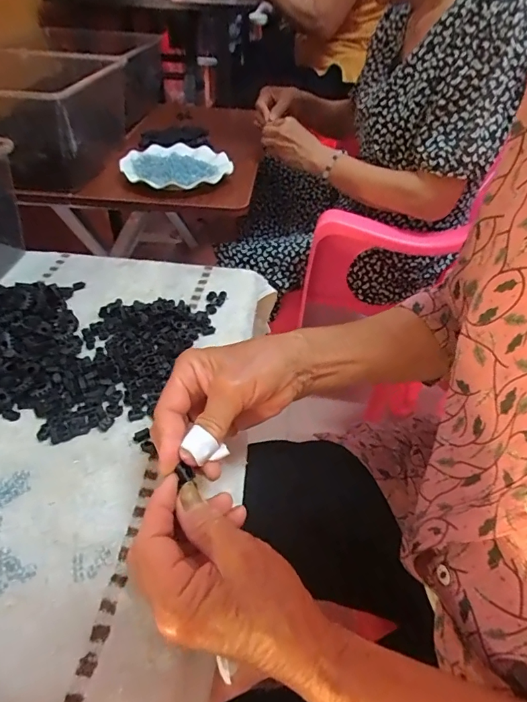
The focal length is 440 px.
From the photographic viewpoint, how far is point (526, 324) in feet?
0.874

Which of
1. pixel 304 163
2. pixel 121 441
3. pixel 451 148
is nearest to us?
pixel 121 441

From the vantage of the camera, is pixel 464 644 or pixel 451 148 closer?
pixel 464 644

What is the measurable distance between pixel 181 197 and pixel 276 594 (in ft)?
2.021

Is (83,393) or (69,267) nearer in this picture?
(83,393)

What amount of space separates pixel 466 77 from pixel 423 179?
14.6 centimetres

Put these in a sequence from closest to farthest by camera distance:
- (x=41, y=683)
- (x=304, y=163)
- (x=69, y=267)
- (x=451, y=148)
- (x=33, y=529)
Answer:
(x=41, y=683), (x=33, y=529), (x=69, y=267), (x=451, y=148), (x=304, y=163)

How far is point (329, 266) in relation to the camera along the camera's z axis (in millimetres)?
806

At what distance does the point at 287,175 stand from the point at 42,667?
3.461 feet

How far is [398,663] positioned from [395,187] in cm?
68.6

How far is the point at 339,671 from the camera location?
232mm

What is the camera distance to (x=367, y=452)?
446 mm

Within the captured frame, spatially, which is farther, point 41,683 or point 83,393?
point 83,393

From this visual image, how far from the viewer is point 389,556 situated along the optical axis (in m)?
0.450

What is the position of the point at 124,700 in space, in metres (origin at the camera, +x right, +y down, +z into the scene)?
(-0.079, 0.200, 0.249)

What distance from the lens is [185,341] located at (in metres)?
0.473

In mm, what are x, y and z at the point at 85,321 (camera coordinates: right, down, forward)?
(-204, -34, 500)

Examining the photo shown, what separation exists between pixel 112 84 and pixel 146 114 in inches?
5.48

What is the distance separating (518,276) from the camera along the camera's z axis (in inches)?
10.35

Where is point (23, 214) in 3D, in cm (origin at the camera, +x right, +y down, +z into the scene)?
(-41.4, -23.7, 75.3)

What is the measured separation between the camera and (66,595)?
0.960 ft

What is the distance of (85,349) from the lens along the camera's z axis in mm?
464

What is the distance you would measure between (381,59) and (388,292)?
16.83 inches
